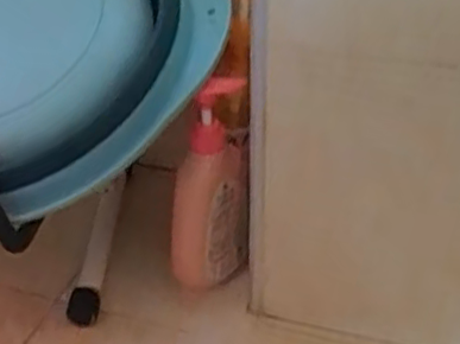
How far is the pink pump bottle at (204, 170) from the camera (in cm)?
76.9
